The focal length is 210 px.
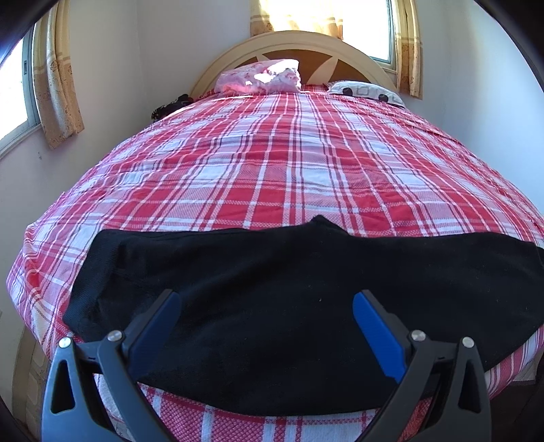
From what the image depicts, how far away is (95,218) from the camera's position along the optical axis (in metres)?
0.247

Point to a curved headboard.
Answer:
[292, 44]

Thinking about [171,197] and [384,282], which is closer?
[384,282]

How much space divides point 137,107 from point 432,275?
6.993ft

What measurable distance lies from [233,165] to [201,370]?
304mm

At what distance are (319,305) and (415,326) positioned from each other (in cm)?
8.1

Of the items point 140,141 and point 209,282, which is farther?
point 140,141

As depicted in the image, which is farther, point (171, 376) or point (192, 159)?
point (192, 159)

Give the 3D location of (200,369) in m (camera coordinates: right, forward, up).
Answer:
(-0.043, 0.110, -0.090)

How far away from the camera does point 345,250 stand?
0.545ft

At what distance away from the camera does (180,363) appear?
0.113 meters

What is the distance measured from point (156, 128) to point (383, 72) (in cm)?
179.1

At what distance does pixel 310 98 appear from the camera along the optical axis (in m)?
0.895

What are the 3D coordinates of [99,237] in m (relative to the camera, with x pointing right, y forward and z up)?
(-0.189, 0.180, -0.006)

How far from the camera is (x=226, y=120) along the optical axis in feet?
1.816

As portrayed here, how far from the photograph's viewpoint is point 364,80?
4.131 feet

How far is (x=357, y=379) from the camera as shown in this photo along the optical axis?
3.91 inches

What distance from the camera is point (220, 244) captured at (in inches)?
6.78
